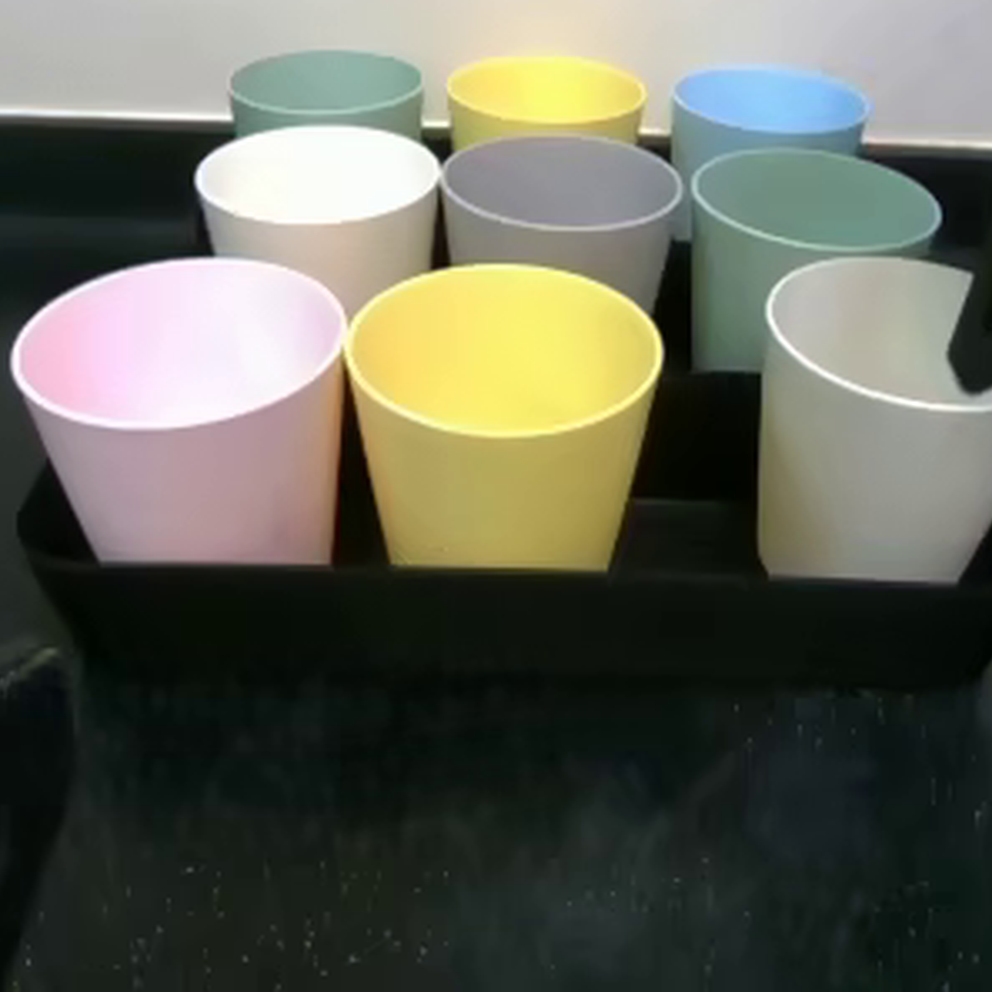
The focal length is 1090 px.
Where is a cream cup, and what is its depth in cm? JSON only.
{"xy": [906, 425], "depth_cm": 24.1}
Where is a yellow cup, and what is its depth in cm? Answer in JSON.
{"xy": [549, 108], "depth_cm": 41.9}
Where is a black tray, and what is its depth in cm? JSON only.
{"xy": [526, 612], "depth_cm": 26.1}
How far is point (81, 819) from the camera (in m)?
0.24
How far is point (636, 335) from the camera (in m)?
0.27
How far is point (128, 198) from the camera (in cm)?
49.3
